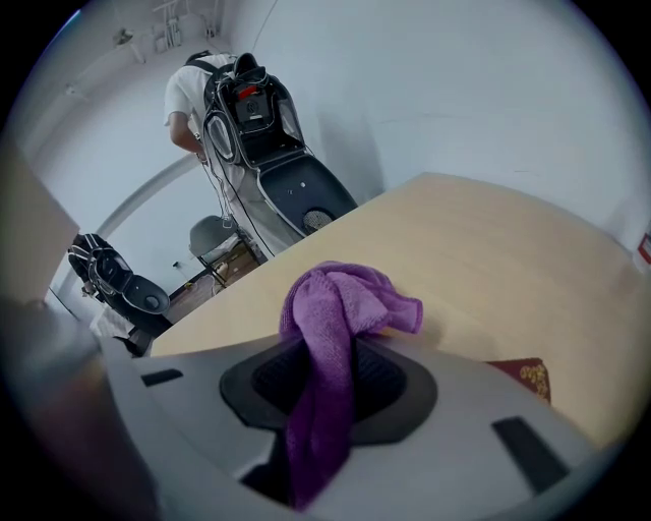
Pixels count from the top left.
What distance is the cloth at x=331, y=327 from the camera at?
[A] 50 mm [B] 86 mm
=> [B] 86 mm
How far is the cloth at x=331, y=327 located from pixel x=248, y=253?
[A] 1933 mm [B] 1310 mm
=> [A] 1933 mm
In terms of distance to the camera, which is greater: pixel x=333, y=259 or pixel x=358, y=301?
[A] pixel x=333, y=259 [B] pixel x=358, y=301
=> [A] pixel x=333, y=259
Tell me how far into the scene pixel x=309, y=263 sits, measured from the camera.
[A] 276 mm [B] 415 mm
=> [A] 276 mm
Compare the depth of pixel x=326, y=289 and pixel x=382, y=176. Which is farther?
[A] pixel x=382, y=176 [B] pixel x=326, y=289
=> [A] pixel x=382, y=176
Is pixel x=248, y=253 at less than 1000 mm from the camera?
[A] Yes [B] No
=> [B] No
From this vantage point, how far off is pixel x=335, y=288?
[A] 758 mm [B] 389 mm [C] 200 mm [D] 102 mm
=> [D] 102 mm
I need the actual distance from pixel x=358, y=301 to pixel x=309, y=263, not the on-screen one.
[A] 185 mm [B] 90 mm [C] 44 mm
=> [A] 185 mm
